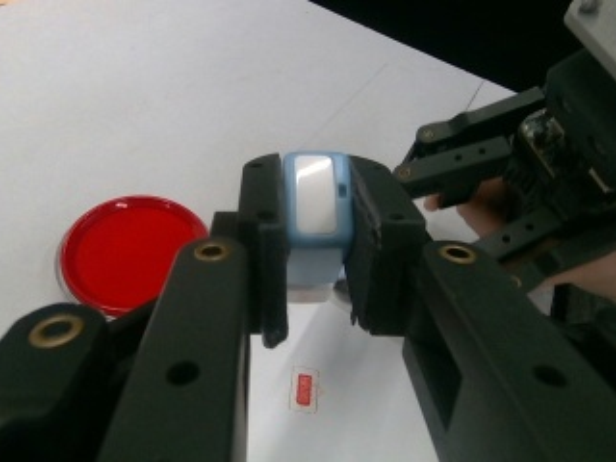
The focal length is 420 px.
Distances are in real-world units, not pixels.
spatial distance the point at column 228, row 374 to the point at column 258, row 407 - 0.153 metres.
spatial distance the point at column 478, row 126 to the point at column 160, row 158 - 0.196 metres.
spatial distance the point at column 482, row 380 to the point at column 101, row 237 - 0.203 metres.
depth at the point at column 478, row 126 - 0.183 metres.
the point at column 228, row 374 distance from lens - 0.052 metres.
distance from camera to the point at column 258, row 407 - 0.191 metres.
the point at column 459, row 178 distance to camera - 0.187 metres.
